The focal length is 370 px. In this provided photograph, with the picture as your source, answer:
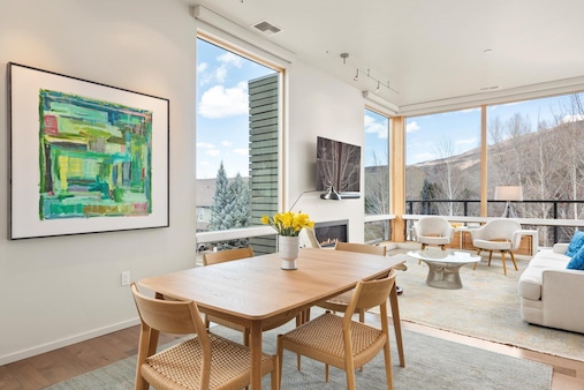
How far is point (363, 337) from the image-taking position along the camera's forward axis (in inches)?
75.2

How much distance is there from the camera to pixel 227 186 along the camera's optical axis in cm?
406

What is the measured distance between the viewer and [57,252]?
2.57 metres

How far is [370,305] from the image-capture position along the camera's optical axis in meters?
1.78

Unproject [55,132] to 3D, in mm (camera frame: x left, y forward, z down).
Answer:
(1671, 2506, -443)

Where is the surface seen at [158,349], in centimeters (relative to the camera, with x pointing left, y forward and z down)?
(98, 264, 113)

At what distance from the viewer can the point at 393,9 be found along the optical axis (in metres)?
3.67

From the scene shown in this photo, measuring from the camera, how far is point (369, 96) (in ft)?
21.5

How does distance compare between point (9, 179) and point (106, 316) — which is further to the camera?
point (106, 316)

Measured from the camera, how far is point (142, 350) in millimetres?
1574

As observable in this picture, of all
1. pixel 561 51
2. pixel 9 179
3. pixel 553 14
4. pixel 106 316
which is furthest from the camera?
pixel 561 51

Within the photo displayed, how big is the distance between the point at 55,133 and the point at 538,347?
387cm

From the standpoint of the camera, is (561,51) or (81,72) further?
(561,51)

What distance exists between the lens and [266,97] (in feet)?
15.2

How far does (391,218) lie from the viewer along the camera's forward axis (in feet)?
25.1

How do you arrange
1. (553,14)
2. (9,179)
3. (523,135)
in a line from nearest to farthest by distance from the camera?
(9,179) < (553,14) < (523,135)

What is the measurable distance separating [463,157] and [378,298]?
6162mm

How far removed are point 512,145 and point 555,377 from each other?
524cm

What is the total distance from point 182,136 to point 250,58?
151 cm

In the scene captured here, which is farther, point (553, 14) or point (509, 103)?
point (509, 103)

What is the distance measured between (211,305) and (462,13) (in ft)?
12.4

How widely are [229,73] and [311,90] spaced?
1488 millimetres

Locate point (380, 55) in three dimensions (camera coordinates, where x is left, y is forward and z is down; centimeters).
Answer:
(-117, 491, -184)
